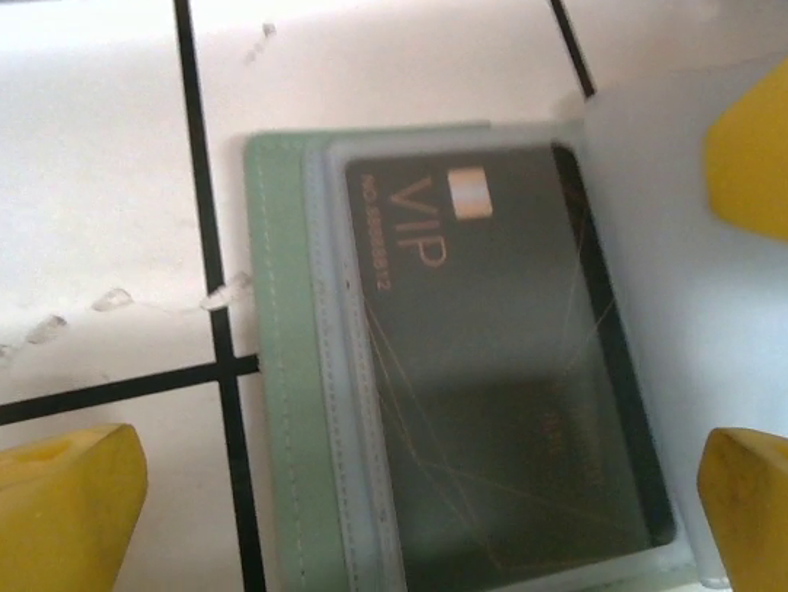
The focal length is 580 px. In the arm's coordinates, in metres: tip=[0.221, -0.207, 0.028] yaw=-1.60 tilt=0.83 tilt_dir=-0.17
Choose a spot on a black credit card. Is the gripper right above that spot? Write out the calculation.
Black credit card: pixel (504, 357)
Spot straight below the gripper: (410, 456)
Offset right in the image ≈ 0.018 m
Offset up in the image ≈ 0.019 m
Image right, in the arm's axes = (cos(yaw), sin(yaw)) = (cos(-1.60), sin(-1.60)) = (-0.029, -1.000)
Image up, in the arm's axes = (-sin(yaw), cos(yaw)) = (1.000, -0.029)
Move = offset right × image right + offset up × image up = 0.018 × (-0.029, -1.000) + 0.019 × (1.000, -0.029) = (0.018, -0.019) m
Goal = tip + move = (0.221, -0.207) + (0.018, -0.019) = (0.239, -0.226) m
Distance to move = √(0.018² + (-0.019)²) = 0.026 m
Lined up (within 0.02 m)? 0.026 ≥ 0.02, so no
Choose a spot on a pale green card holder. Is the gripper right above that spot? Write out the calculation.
Pale green card holder: pixel (289, 374)
Spot straight below the gripper: (410, 456)
Offset right in the image ≈ -0.023 m
Offset up in the image ≈ 0.014 m
Image right, in the arm's axes = (cos(yaw), sin(yaw)) = (cos(-1.60), sin(-1.60)) = (-0.029, -1.000)
Image up, in the arm's axes = (-sin(yaw), cos(yaw)) = (1.000, -0.029)
Move = offset right × image right + offset up × image up = -0.023 × (-0.029, -1.000) + 0.014 × (1.000, -0.029) = (0.015, 0.023) m
Goal = tip + move = (0.221, -0.207) + (0.015, 0.023) = (0.236, -0.184) m
Distance to move = √(0.015² + 0.023²) = 0.027 m
Lined up (within 0.02 m)? 0.027 ≥ 0.02, so no
